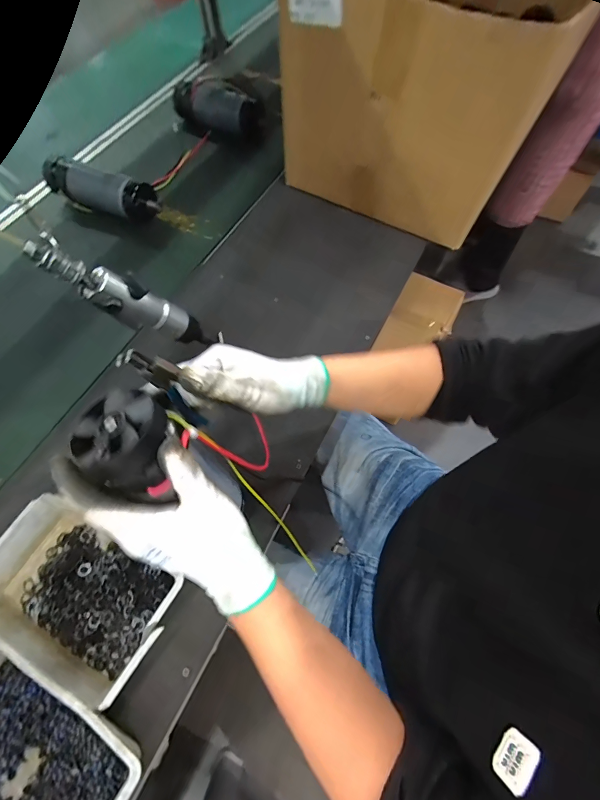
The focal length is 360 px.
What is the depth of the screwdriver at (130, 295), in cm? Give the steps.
Edge pixels: (38, 239), (210, 346)
Physical size across the line of sight ≈ 24.3 cm
Size in the image = √((210 - 38)² + (346 - 239)²) = 203 px
Distance from the camera = focal length × physical size / size in the image = 360 × 24.3 / 203 = 43.1 cm
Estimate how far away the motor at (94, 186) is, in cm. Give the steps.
Edge pixels: (42, 172), (161, 208)
Physical size across the line of sight ≈ 24.6 cm
Size in the image = √((161 - 42)² + (208 - 172)²) = 124 px
Distance from the camera = focal length × physical size / size in the image = 360 × 24.6 / 124 = 71.4 cm
